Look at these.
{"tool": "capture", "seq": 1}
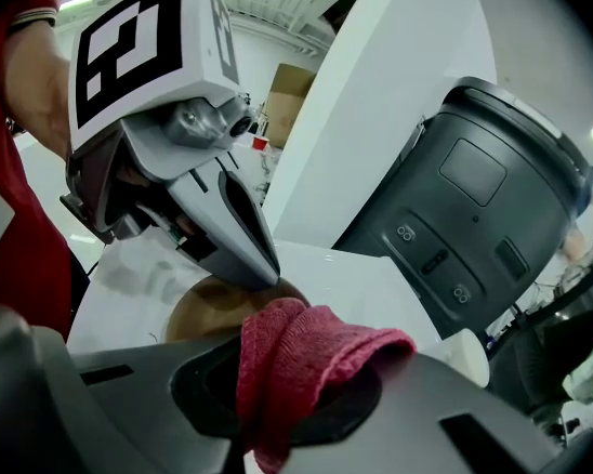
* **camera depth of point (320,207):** 47 cm.
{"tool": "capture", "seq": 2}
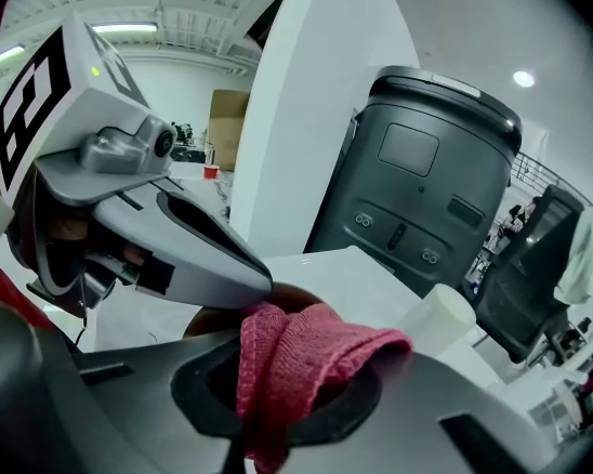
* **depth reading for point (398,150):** 41 cm.
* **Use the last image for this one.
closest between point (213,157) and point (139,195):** Point (139,195).
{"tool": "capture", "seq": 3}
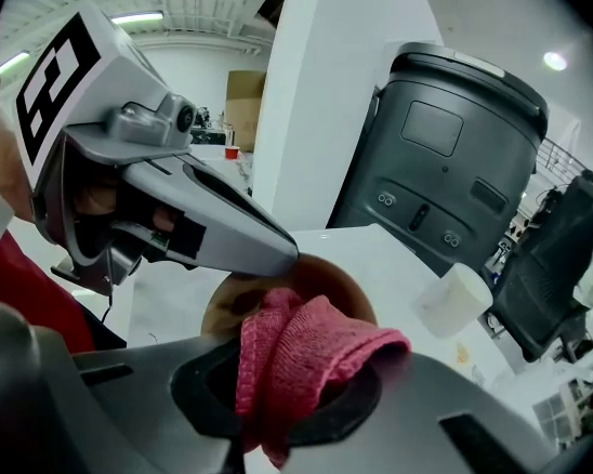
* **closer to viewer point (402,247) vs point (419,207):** Point (402,247).
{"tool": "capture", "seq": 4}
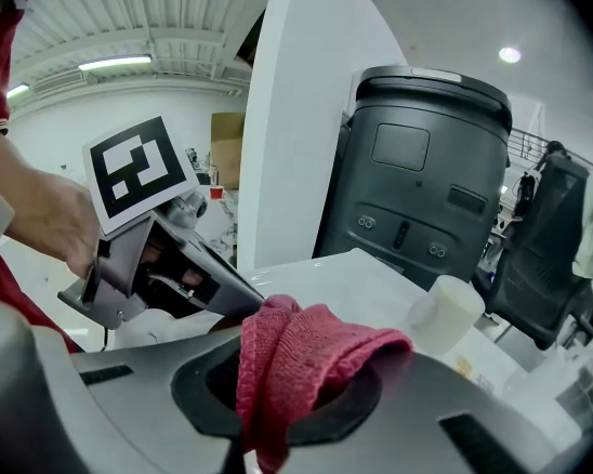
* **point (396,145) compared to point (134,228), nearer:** Point (134,228).
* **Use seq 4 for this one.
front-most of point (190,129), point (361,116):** Point (361,116).
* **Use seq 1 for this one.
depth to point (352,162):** 39 cm.
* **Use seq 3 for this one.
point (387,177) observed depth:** 47 cm.
